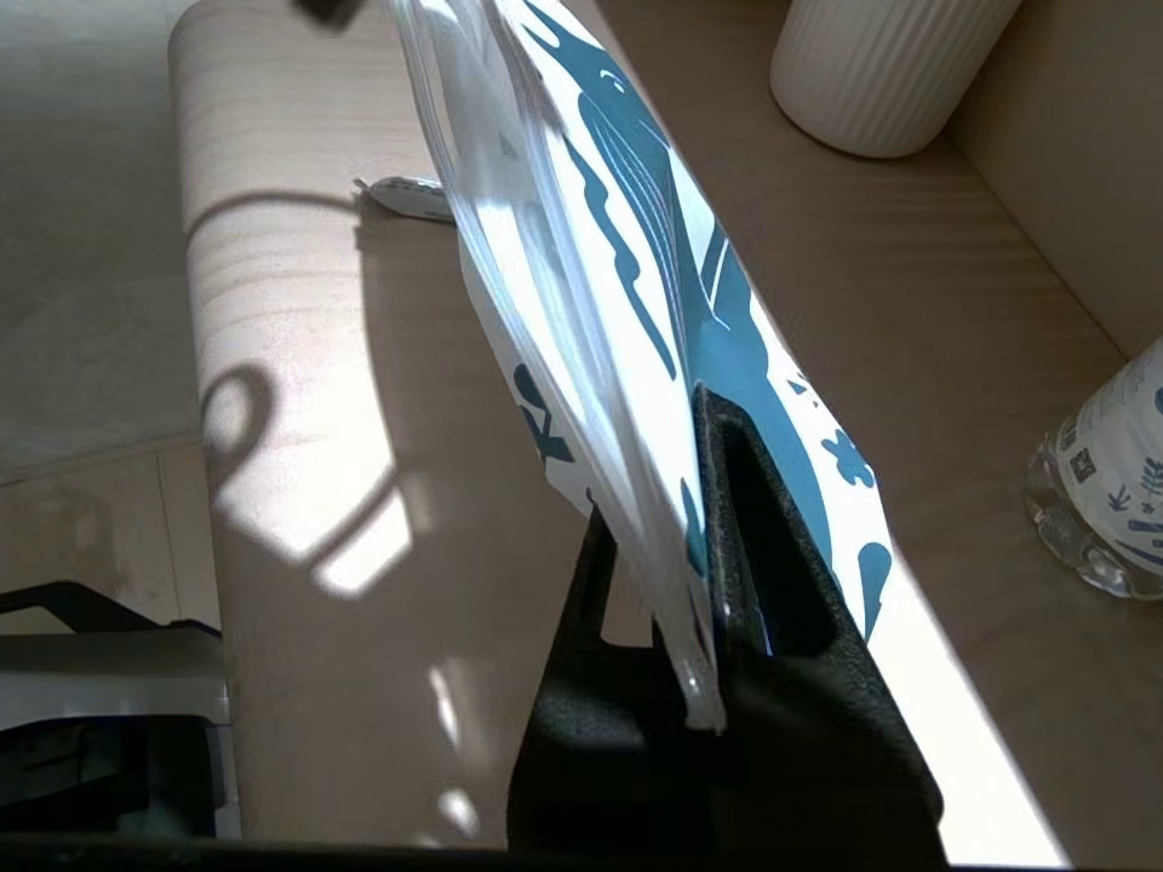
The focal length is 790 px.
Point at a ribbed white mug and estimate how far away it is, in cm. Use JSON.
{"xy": [878, 58], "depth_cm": 33.5}
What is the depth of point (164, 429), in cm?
103.1
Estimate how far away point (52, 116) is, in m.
1.305
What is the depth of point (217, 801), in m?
0.625
